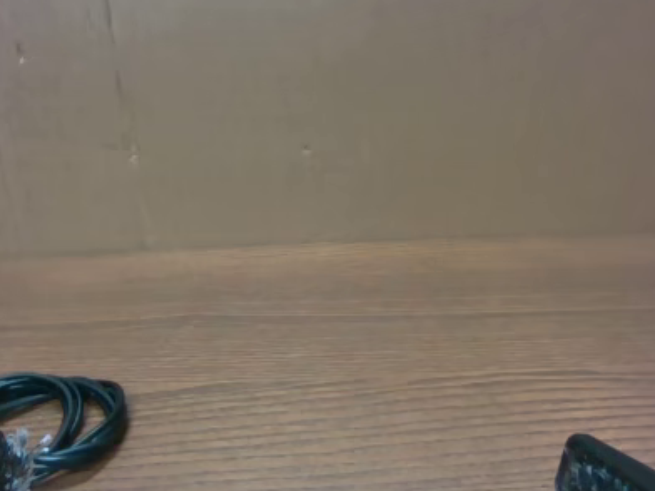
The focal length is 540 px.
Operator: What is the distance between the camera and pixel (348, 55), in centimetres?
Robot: about 56.4 centimetres
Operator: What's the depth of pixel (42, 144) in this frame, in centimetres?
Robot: about 58.3 centimetres
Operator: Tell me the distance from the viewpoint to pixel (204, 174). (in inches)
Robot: about 23.9 inches
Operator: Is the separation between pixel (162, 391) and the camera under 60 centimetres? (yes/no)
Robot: yes
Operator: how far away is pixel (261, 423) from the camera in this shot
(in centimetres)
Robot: about 36.4 centimetres
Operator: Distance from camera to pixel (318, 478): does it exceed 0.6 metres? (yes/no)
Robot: no
